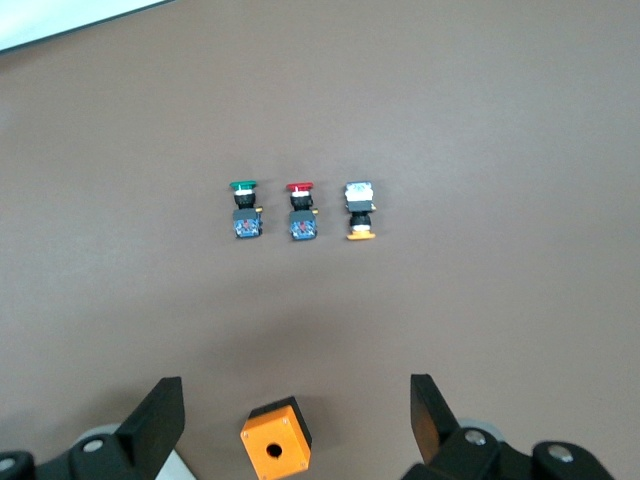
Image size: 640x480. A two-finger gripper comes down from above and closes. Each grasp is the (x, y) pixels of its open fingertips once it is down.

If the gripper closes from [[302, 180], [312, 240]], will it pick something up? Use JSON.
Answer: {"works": true}

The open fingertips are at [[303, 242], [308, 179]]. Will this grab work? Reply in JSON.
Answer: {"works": true}

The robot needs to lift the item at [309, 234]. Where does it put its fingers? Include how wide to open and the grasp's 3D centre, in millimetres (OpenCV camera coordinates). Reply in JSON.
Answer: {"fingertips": [[284, 212], [324, 209]], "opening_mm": 56, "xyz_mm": [-26, -43, 547]}

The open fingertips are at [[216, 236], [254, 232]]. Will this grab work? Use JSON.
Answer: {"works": false, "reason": "finger_hits_object"}

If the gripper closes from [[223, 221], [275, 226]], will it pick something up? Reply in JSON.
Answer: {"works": true}

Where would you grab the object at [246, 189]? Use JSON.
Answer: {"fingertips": [[229, 210], [269, 208]]}

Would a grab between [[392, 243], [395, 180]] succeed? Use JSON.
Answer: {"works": false, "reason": "misses"}

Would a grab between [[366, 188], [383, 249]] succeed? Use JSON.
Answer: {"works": false, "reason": "finger_hits_object"}

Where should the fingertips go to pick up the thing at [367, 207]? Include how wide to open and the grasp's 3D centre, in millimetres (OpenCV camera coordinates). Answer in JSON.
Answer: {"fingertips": [[340, 211], [382, 209]], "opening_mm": 59, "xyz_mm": [54, -43, 542]}

